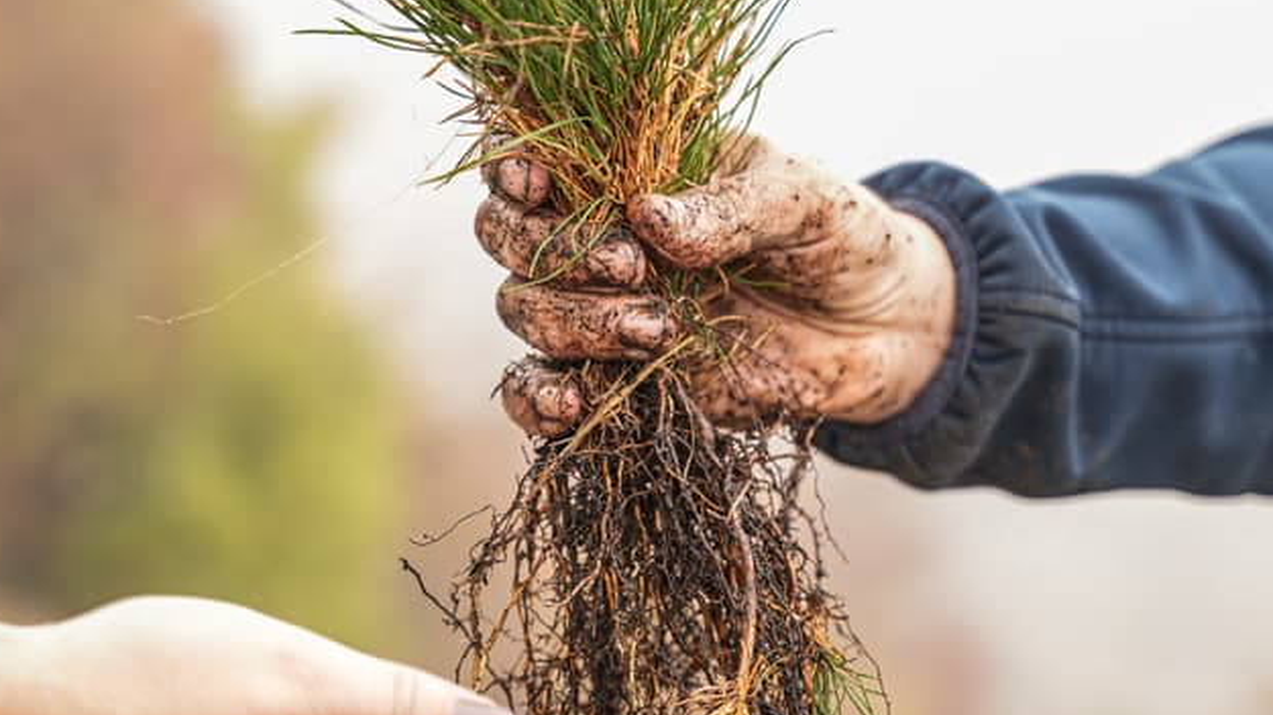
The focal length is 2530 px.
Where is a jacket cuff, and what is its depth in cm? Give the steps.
Location: (976, 349)
Edges: (968, 479), (980, 182)
Span in the image = √((980 − 968)² + (479 − 182)²) = 297 px
Actual span ≈ 8.0 cm
Distance = focal length × actual span / span in the image = 2530 × 8.0 / 297 = 68.1 cm
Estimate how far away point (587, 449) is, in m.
0.60
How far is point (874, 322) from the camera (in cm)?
67.0
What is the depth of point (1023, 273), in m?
0.68
